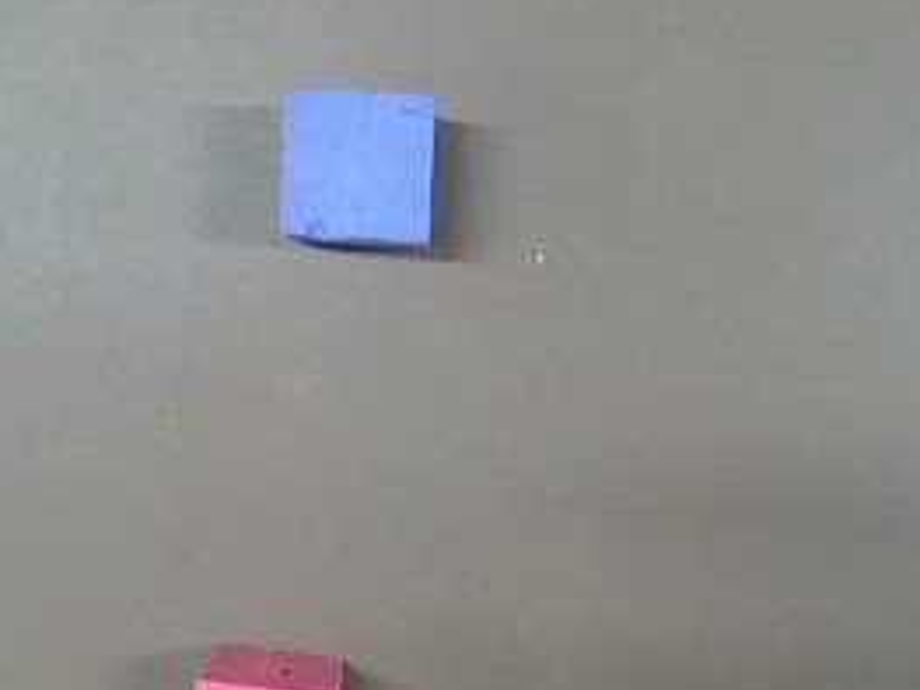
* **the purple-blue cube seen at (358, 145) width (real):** 6.1 cm
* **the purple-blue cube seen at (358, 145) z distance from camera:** 54.8 cm
